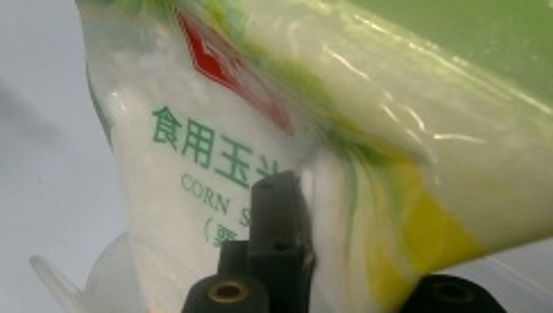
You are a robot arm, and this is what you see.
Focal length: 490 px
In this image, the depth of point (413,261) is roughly 2.6 in.
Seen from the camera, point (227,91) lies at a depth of 3.8 in.
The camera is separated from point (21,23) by 17.7 in.
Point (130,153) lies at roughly 5.0 in from the camera.
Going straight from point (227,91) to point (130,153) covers 1.8 in.
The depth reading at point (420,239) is 2.5 in.
